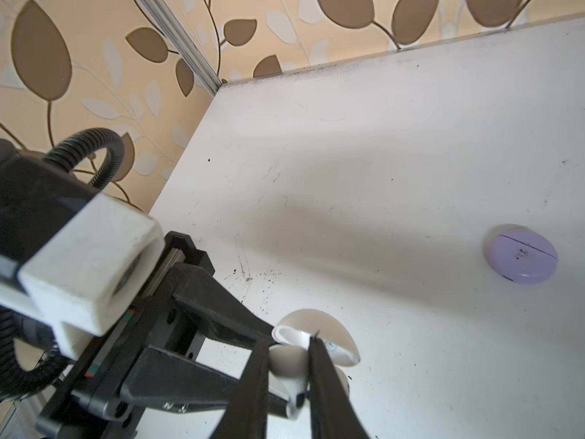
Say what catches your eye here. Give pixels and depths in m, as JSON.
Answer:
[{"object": "held bud", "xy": [287, 365], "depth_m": 0.087}]

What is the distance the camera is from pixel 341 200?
0.37 metres

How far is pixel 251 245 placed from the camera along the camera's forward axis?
40.2 cm

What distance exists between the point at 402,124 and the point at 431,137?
0.158ft

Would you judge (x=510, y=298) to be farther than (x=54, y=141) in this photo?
No

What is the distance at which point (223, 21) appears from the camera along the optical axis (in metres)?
0.56

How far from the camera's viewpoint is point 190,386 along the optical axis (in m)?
0.12

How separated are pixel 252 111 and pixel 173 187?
24.9 cm

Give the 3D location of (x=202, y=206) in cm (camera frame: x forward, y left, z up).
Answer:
(49.7, 18.4, 2.5)

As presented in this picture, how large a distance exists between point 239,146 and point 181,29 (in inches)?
13.99

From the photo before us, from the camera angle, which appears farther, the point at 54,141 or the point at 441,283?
the point at 54,141

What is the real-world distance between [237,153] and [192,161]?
134mm

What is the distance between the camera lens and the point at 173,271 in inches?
5.61

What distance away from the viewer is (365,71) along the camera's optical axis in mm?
466

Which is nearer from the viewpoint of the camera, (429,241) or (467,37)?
(429,241)

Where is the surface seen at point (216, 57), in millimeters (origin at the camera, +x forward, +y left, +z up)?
(654, 207, 412)

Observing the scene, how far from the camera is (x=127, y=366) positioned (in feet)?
0.37

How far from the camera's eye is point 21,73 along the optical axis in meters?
0.42
